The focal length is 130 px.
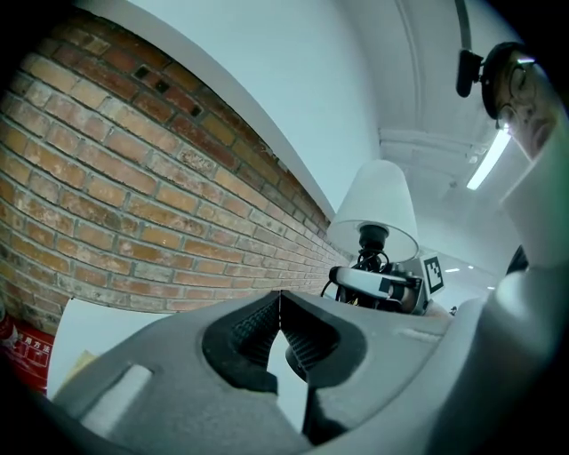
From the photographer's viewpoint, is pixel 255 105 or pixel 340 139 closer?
pixel 255 105

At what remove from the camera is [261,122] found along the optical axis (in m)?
0.311

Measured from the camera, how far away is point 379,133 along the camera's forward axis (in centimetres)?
127.5

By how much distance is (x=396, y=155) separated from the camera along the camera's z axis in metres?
1.692

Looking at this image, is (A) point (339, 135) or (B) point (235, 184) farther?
(A) point (339, 135)

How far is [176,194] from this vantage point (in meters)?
0.301

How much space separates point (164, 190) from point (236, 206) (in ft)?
0.748

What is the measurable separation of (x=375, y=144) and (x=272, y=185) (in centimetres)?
148.6

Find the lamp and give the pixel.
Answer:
(373,208)

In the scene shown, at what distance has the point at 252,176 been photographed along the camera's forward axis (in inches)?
18.05

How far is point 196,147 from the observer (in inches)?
11.85

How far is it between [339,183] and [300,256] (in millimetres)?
518

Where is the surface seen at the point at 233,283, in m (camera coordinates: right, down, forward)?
(-0.215, 0.249, 0.530)

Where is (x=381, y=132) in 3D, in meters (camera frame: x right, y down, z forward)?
(1.221, -1.161, 1.246)

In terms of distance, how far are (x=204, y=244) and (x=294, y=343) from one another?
41.4 centimetres

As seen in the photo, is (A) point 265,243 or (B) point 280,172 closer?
(B) point 280,172

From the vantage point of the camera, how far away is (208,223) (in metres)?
0.392

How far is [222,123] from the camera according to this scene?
0.325 m
